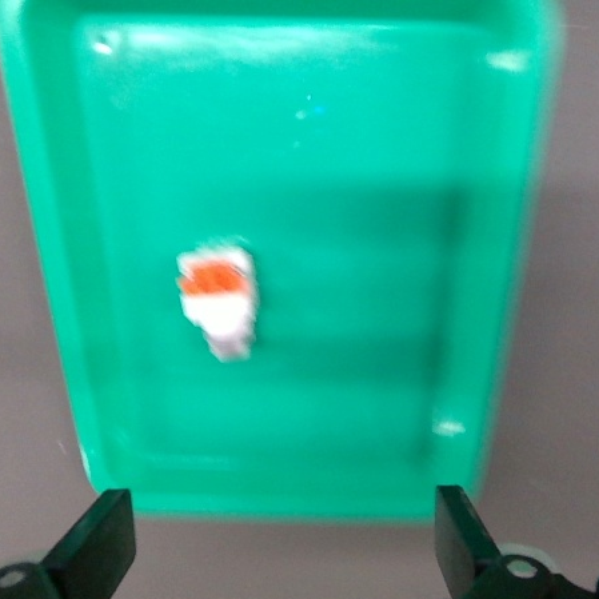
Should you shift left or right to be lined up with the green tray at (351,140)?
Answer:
From what I can see, right.
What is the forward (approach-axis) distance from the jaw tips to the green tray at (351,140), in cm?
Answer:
Close to 13.9 cm.
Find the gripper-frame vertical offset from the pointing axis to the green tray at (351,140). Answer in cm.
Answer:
Move 15.4 cm up.
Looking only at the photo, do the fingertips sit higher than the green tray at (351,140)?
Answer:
No.
